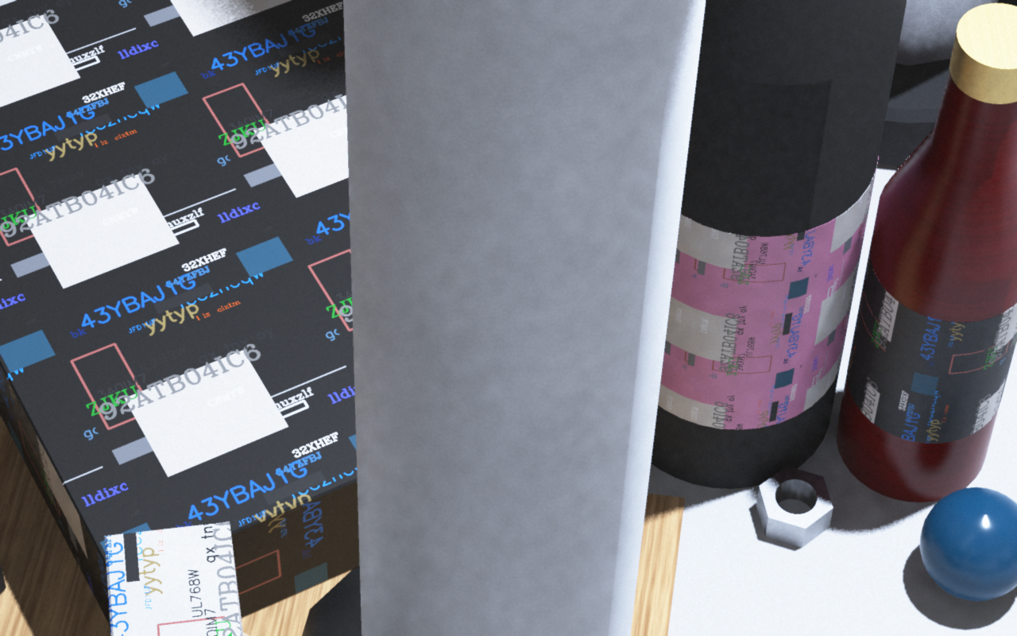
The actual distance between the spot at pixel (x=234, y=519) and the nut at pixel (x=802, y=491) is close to 0.23 m.
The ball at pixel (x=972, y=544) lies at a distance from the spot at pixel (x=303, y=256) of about 0.28 m.
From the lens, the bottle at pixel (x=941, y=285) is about 0.96 m away.
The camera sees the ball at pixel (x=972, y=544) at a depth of 1.01 m.
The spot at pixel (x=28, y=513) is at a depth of 1.06 m.
